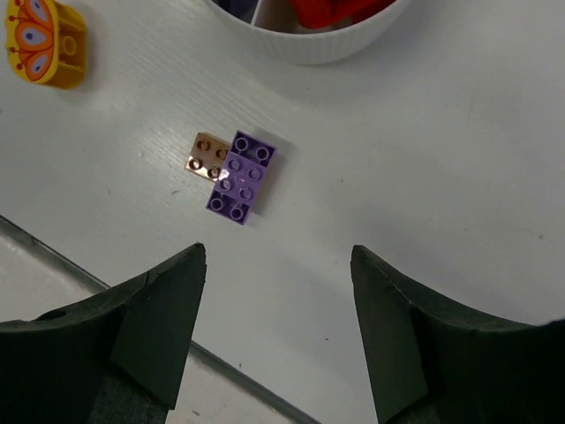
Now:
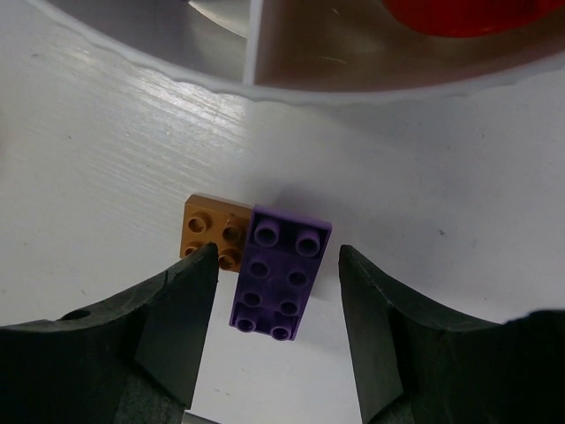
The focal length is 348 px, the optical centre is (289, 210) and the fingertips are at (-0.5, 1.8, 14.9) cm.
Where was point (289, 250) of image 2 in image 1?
[252, 155]
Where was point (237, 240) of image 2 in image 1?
[224, 155]
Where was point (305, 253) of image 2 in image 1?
[261, 158]
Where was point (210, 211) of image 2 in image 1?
[211, 139]
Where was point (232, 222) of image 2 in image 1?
[222, 147]
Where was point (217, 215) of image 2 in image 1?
[214, 144]
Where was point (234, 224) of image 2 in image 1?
[223, 148]
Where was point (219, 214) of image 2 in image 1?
[215, 143]
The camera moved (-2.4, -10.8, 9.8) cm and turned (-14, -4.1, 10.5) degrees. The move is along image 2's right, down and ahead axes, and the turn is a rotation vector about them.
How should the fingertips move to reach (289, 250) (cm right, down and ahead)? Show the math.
In image 1: (252, 155)
Lens distortion: small
Corrected for the turn = (252, 155) rotated by (14, 4.1, -10.5) degrees = (257, 70)
Shift in y = 70 − 250 = -180 px
Pixels from centre = 70 − 210 = -140 px
Depth = (focal length × move down − pixels from centre × move ahead) ÷ shift = (348 × (-10.8) − (-140) × 9.8) ÷ (-180) = (-3758.4 − (-1372)) ÷ (-180) = -2386.4 ÷ (-180) = 13.3 cm
Right of the camera = (x − centre x) × depth ÷ focal length = (289 − 289) × 13.3 ÷ 348 = 0.0 cm
Down from the camera = (y − centre y) × depth ÷ focal length = (250 − 210) × 13.3 ÷ 348 = 1.5 cm
Offset = (right, down, depth) − fingertips = (0.0, 1.5, 13.3) − (-0.5, 1.8, 14.9) = (0.5, -0.3, -1.6) cm
Between the fingers? maybe
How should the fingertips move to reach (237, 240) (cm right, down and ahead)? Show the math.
In image 1: (224, 155)
Lens distortion: small
Corrected for the turn = (224, 155) rotated by (14, 4.1, -10.5) degrees = (228, 76)
Shift in y = 76 − 240 = -164 px
Pixels from centre = 76 − 210 = -134 px
Depth = (focal length × move down − pixels from centre × move ahead) ÷ shift = (348 × (-10.8) − (-134) × 9.8) ÷ (-164) = (-3758.4 − (-1313.2)) ÷ (-164) = -2445.2 ÷ (-164) = 14.9 cm
Right of the camera = (x − centre x) × depth ÷ focal length = (237 − 289) × 14.9 ÷ 348 = -2.2 cm
Down from the camera = (y − centre y) × depth ÷ focal length = (240 − 210) × 14.9 ÷ 348 = 1.3 cm
Offset = (right, down, depth) − fingertips = (-2.2, 1.3, 14.9) − (-0.5, 1.8, 14.9) = (-1.7, -0.5, 0.0) cm
Between the fingers? yes
